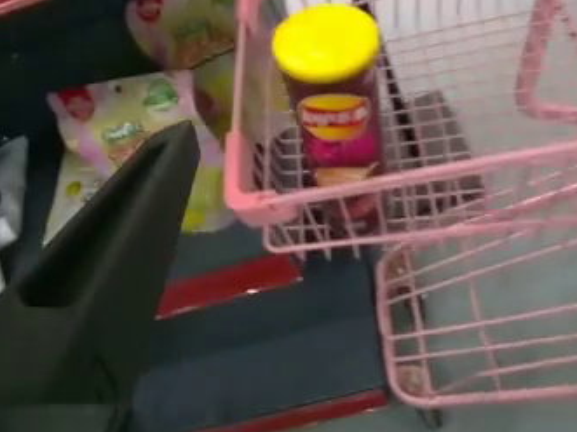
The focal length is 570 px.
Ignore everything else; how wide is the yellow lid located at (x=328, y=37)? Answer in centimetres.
6.7 cm.
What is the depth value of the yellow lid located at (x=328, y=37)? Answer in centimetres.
37.1 cm.
